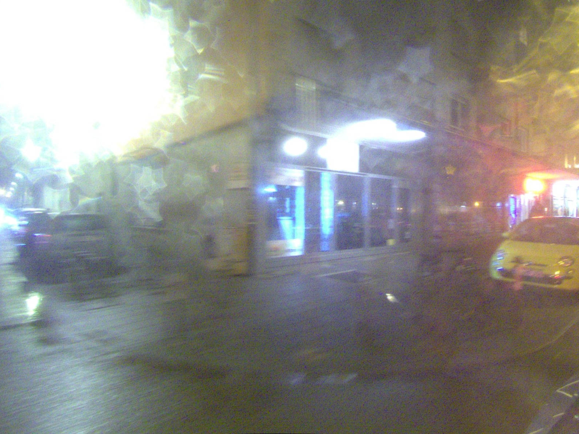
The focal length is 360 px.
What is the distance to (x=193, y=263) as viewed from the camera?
9.90m

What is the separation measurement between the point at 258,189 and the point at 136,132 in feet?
26.3

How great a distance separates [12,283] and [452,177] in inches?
579

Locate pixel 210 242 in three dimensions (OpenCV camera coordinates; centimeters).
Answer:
(-201, 62, 907)

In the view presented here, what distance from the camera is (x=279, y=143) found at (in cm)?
864

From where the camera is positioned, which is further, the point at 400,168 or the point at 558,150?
the point at 558,150

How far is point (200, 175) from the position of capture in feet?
33.1

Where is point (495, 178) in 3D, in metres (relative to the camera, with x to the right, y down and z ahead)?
(10.10, -1.83, 17.95)

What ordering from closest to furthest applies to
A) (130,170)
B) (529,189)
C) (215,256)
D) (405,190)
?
1. (215,256)
2. (405,190)
3. (130,170)
4. (529,189)

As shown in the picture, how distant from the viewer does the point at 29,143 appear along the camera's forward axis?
54212 mm

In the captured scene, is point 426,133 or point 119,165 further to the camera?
point 119,165

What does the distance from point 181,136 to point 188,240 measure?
303 centimetres

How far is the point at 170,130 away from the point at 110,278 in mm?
5502

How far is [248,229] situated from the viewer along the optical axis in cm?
838

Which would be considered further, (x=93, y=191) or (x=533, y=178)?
(x=93, y=191)

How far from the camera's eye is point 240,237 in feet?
27.2

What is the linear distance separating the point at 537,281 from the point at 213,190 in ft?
24.5

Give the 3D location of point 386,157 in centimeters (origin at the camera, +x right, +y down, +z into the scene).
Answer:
(309, -185, 1158)

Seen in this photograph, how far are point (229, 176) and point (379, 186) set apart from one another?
7268 mm

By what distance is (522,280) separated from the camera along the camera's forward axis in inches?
282

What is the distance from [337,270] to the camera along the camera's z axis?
867cm

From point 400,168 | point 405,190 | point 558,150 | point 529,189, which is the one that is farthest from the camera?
point 558,150

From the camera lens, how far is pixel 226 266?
8.47m
